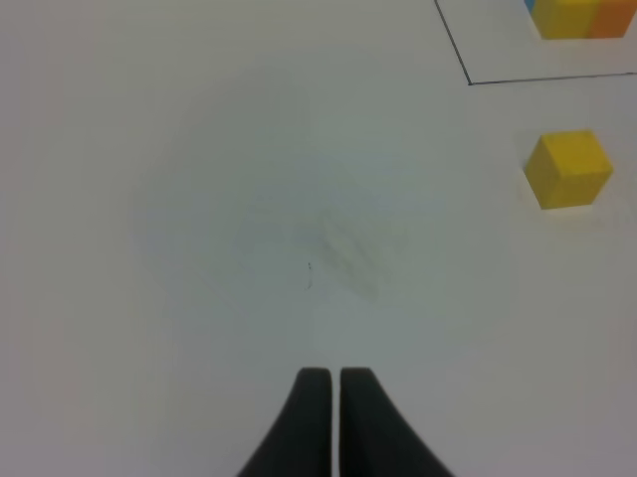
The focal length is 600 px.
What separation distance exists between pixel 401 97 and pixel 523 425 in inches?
9.80

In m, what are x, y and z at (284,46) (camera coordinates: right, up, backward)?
(-0.031, 0.155, -0.478)

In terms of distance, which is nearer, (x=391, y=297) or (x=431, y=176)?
(x=391, y=297)

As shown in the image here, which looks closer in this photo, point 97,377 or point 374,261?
point 97,377

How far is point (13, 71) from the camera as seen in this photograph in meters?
0.45

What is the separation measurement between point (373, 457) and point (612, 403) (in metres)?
0.28

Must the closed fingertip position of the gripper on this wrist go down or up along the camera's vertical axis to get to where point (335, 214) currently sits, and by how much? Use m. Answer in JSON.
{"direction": "up", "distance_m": 0.048}

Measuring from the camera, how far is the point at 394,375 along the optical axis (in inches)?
12.76

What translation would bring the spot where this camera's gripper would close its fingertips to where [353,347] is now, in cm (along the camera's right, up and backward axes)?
(1.3, -2.8, -20.9)

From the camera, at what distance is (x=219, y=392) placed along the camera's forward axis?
0.32m

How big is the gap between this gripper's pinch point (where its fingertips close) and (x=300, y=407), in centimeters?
2.7

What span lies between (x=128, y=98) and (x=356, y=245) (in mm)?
202

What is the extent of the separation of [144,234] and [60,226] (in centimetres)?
5.1

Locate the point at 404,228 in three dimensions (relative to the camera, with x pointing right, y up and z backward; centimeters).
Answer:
(5.1, 0.9, -38.1)

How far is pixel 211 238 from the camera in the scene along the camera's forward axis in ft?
1.21

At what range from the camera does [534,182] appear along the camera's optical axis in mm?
402

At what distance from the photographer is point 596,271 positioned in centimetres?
37.1

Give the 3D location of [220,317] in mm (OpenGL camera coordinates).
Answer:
(-58, -42, -339)

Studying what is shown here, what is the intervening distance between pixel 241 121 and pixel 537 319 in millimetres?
237

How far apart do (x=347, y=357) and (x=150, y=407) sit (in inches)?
4.14

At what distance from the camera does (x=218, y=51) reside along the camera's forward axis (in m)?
0.47

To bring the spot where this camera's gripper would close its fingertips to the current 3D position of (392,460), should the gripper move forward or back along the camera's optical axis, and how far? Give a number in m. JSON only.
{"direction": "back", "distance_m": 0.040}

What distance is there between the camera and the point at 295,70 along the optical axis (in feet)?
1.52

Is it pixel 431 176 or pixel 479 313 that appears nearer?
pixel 479 313

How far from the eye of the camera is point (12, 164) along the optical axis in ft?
1.30
